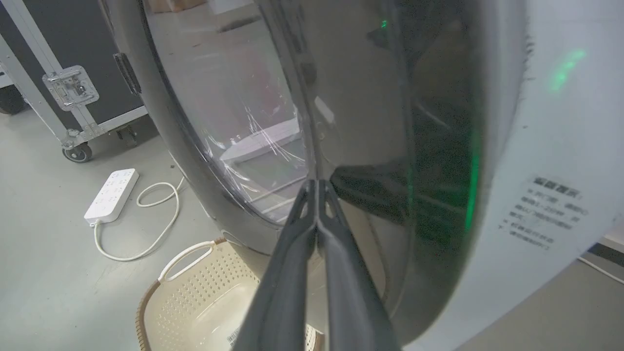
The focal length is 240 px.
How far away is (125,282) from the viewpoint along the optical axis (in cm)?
60.1

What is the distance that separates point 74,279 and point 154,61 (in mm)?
675

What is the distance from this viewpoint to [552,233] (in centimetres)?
13.1

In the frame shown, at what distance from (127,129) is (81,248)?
1.818 ft

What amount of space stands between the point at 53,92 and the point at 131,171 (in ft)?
1.141

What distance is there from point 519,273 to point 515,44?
148 millimetres

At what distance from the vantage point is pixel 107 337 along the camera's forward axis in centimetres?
50.5

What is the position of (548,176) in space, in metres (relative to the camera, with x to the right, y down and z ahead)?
(0.124, 0.001, 0.119)

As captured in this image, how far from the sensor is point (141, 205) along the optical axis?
2.643 feet

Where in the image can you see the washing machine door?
(254, 107)

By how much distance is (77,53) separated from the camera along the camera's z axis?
2.498 ft

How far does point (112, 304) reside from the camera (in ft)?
1.841

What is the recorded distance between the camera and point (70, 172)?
96.8cm

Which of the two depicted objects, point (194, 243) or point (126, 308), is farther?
point (194, 243)

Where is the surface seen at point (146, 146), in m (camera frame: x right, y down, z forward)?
(-0.757, -0.127, 1.092)

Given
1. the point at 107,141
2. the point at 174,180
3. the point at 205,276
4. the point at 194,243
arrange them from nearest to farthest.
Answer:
the point at 205,276, the point at 194,243, the point at 174,180, the point at 107,141

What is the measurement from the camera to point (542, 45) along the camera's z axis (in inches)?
3.82

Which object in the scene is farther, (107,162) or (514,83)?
(107,162)
